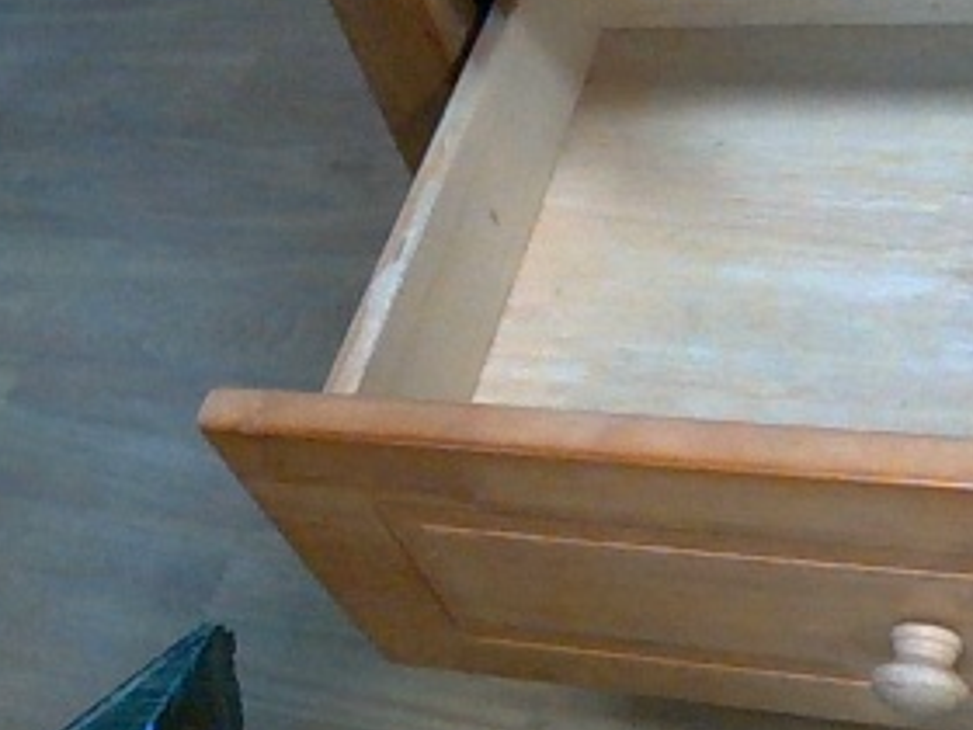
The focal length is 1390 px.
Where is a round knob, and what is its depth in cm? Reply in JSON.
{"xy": [919, 683], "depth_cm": 34.6}
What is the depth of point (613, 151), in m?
0.539
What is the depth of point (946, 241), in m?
0.483
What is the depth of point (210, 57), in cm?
115.9
